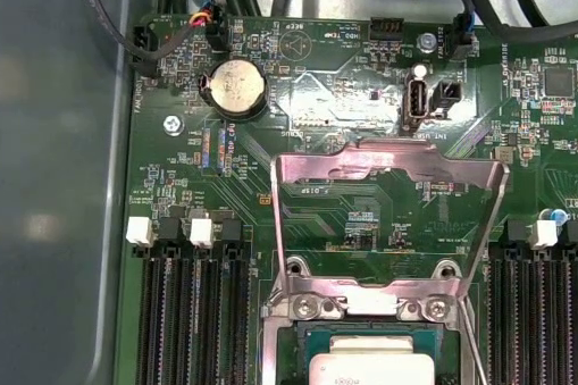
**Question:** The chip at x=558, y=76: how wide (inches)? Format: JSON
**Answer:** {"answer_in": 0.4}

